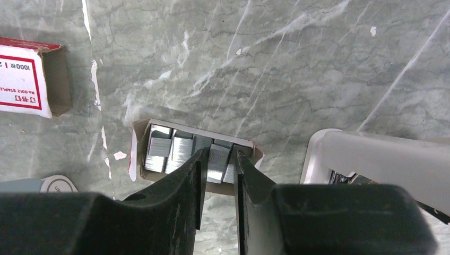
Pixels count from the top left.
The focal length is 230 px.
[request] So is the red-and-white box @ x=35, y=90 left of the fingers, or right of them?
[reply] left
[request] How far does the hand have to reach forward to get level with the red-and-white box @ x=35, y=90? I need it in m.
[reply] 0.010
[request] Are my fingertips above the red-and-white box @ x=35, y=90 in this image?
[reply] no
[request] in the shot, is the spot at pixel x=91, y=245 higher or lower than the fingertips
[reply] lower
